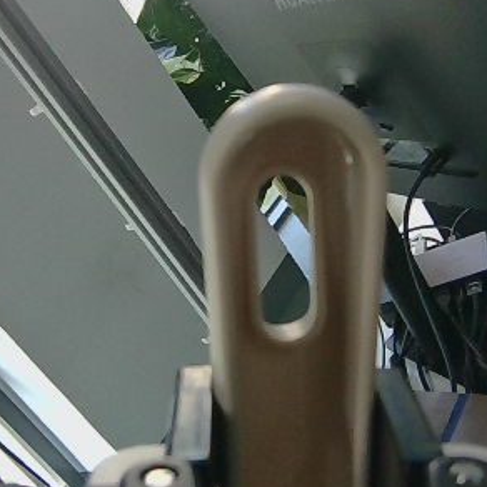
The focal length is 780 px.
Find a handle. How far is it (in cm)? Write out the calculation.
Pixel: (294, 382)
Endpoints: (210, 350), (374, 350)
Span in pixels = 374 − 210 = 164 px
True span ≈ 2.9 cm
Depth = focal length × true span / span in pixels = 780 × 2.9 / 164 = 13.8 cm
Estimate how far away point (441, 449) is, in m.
0.120
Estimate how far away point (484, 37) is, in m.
0.575
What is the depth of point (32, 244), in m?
1.881
